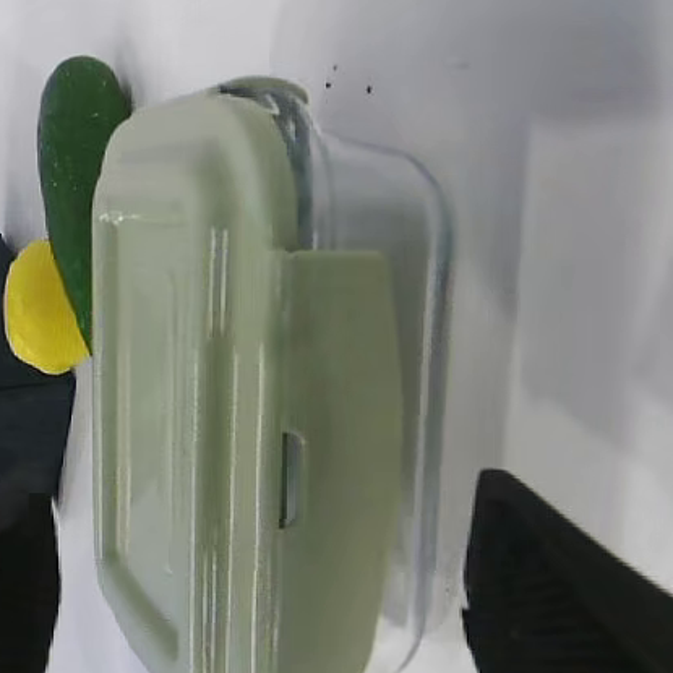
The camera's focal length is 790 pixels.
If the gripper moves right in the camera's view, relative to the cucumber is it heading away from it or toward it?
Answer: Away from it.
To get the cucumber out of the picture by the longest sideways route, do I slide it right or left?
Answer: Right.
